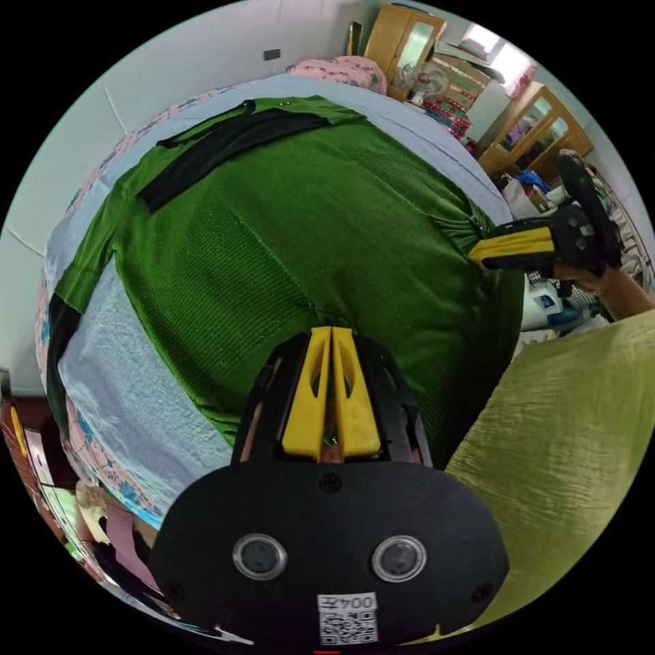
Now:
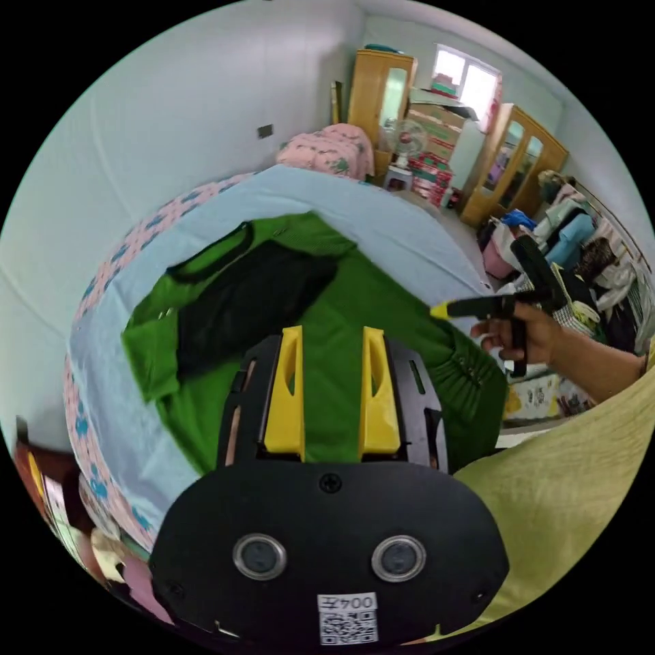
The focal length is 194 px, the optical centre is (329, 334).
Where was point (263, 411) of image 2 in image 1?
on the gripper
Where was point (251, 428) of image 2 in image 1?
on the gripper
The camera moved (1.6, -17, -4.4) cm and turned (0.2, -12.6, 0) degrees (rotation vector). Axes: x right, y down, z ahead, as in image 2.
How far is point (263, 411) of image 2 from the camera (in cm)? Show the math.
In image 1: it moves with the camera, so can't triangulate
Depth ≈ 7.1 cm
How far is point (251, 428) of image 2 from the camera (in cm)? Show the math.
In image 1: it moves with the camera, so can't triangulate
Depth ≈ 6.5 cm
